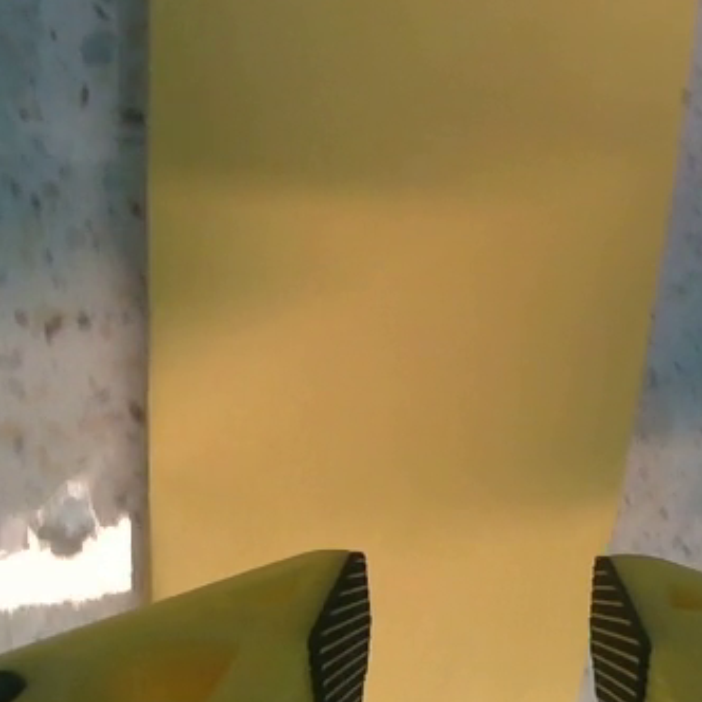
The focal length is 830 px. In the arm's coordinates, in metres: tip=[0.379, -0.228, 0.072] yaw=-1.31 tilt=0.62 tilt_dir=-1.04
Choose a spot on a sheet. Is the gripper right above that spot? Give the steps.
Sheet: at (409, 206)
Going straight down, the gripper lands at: (282, 398)
Gap right in the image ≈ 0.025 m
Gap up in the image ≈ 0.031 m
Image right, in the arm's axes = (cos(yaw), sin(yaw)) = (cos(-1.31), sin(-1.31)) = (0.258, -0.966)
Image up, in the arm's axes = (-sin(yaw), cos(yaw)) = (0.966, 0.258)
Move = gap right * image right + gap up * image up = 0.025 * (0.258, -0.966) + 0.031 * (0.966, 0.258) = (0.036, -0.016) m
Target = tip + move = (0.379, -0.228) + (0.036, -0.016) = (0.415, -0.244) m
Length of the move = sqrt(0.036^2 + (-0.016)^2) = 0.039 m
Lined up (within 0.02 m)? 0.039 >= 0.02, so no
